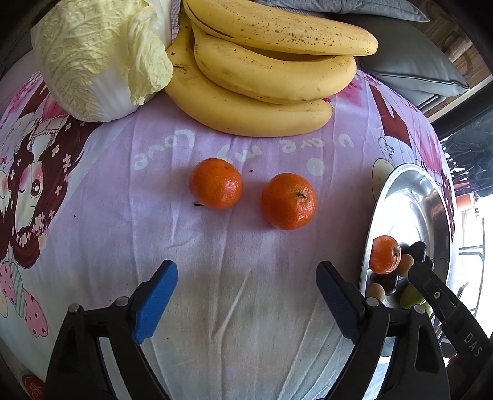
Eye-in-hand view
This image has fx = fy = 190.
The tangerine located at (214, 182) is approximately 4.0 cm in width.
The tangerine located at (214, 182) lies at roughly 12.8 cm from the camera.
